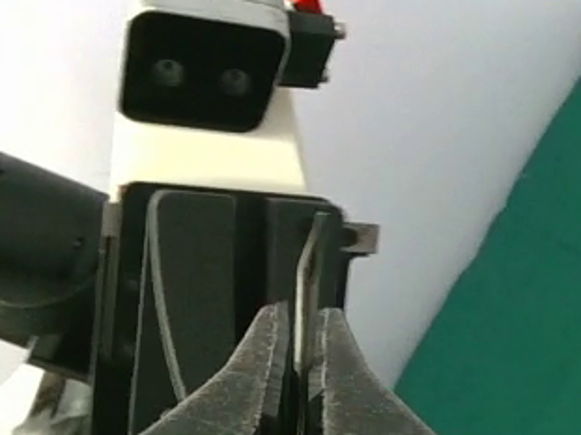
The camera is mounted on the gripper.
Quick one: depth of pixel (525, 47), in mm? Answer in JSON. -> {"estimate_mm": 819}
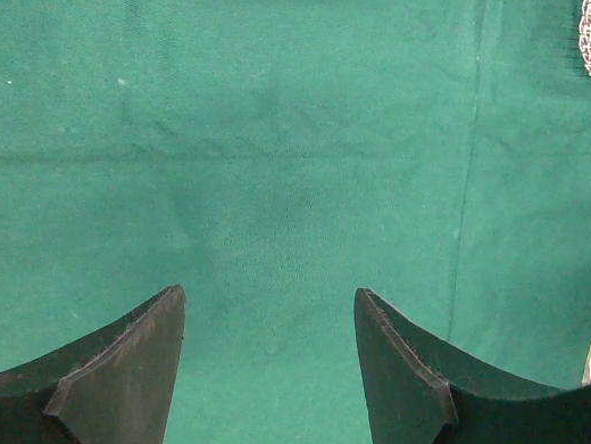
Quick one: depth of pixel (488, 49), in mm? Answer in JSON. -> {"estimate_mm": 245}
